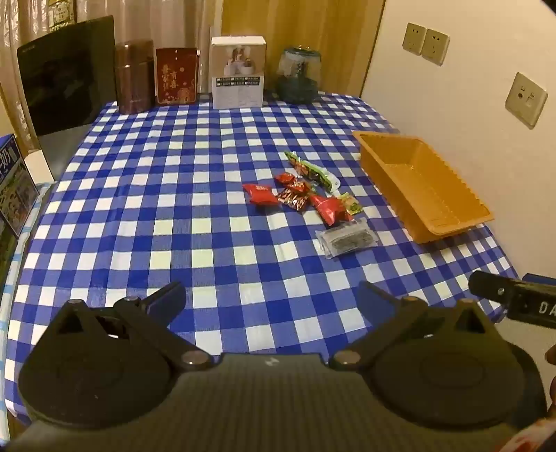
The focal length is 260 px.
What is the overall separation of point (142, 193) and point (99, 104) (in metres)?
0.633

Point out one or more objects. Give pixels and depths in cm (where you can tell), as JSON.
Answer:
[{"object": "brown canister", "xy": [135, 77], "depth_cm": 51.0}, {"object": "red tin", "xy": [176, 75], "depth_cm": 55.4}, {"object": "glass jar", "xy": [299, 75]}, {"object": "white box", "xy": [238, 72], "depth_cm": 56.0}]

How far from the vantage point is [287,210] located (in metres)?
0.390

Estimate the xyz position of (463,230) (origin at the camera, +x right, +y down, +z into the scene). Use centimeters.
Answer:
(36.5, 2.1, 39.2)

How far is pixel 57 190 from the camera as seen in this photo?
0.355 m

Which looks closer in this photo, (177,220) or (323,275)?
(323,275)

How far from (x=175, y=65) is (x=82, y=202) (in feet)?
1.340

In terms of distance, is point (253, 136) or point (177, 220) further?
point (253, 136)

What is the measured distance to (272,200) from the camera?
374 mm

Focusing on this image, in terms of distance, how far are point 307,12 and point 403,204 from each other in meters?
0.620

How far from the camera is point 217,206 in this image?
1.263ft

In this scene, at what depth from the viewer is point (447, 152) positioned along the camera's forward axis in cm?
51.8

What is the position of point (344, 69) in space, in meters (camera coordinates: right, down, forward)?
(0.245, -0.503, 0.739)

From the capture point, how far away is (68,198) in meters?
0.349

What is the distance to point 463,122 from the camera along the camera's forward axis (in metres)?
0.449

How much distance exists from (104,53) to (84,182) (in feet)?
1.973

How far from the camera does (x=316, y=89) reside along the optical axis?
67.1cm

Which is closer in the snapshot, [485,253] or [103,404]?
[103,404]
